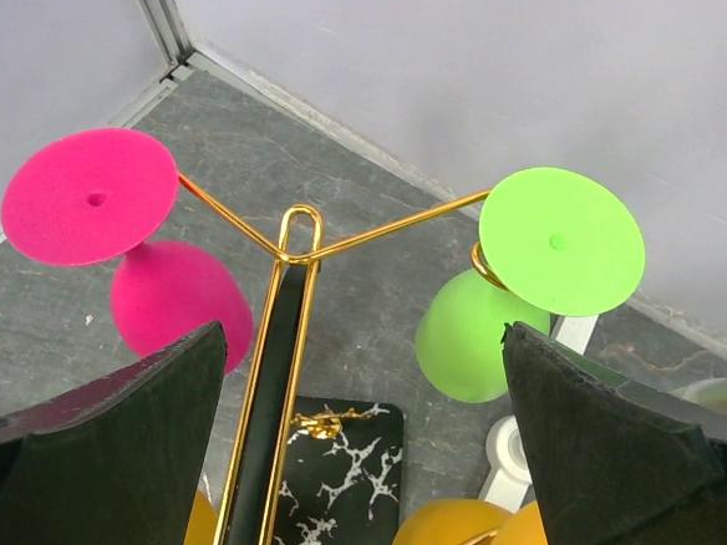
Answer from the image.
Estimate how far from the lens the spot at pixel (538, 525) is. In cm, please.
15.8 centimetres.
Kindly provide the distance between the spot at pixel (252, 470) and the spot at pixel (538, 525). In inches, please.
4.0 inches.
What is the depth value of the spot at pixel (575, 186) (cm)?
22.6 centimetres.
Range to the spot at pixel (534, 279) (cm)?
20.5 centimetres.
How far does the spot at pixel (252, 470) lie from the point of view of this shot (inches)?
7.0 inches.
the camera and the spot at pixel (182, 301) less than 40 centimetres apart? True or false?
True.
